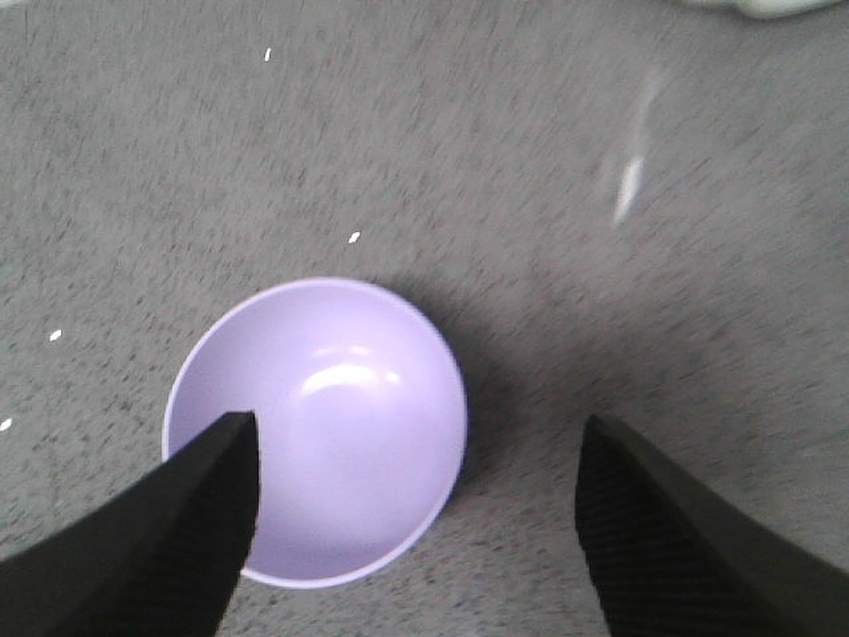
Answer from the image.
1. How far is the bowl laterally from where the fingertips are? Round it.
To line the gripper up with the bowl, it needs to move 4 centimeters left.
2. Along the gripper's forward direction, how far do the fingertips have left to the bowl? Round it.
To be level with the bowl, the gripper must still advance 19 centimeters.
